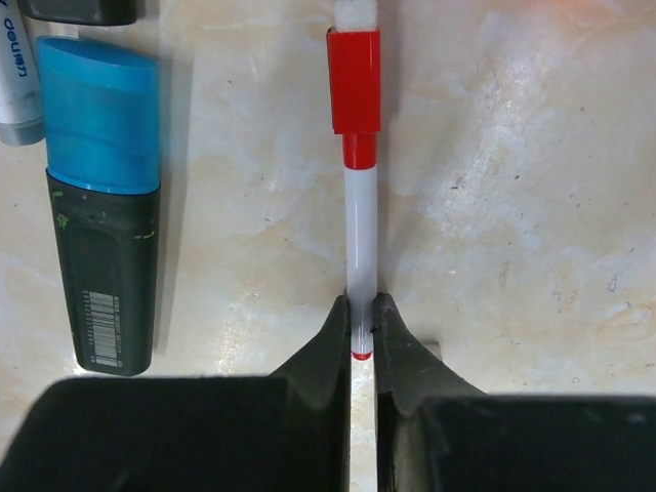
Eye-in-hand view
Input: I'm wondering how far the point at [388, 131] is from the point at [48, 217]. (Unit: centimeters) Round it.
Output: 11cm
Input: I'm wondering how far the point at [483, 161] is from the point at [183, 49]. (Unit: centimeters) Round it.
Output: 8cm
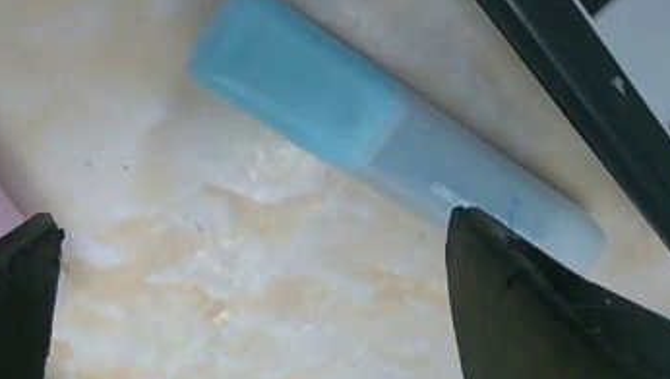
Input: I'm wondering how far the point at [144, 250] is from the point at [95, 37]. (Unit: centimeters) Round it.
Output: 5cm
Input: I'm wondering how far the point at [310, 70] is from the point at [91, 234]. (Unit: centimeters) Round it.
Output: 7cm
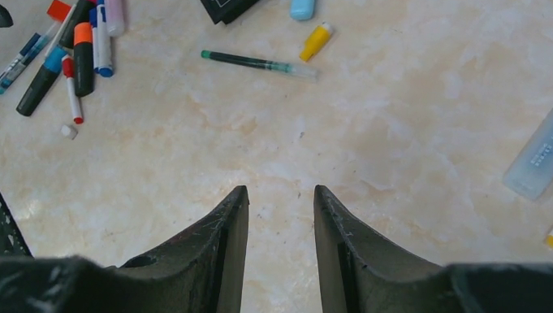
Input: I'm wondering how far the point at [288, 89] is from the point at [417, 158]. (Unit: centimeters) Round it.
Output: 14cm
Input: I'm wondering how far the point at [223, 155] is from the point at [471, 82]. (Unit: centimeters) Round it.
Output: 23cm
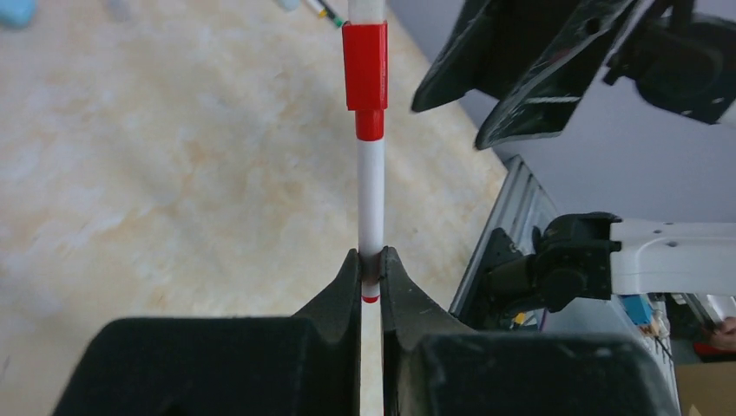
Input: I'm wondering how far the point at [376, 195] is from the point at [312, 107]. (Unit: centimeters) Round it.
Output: 29cm
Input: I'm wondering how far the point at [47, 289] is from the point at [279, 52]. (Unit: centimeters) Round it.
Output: 29cm
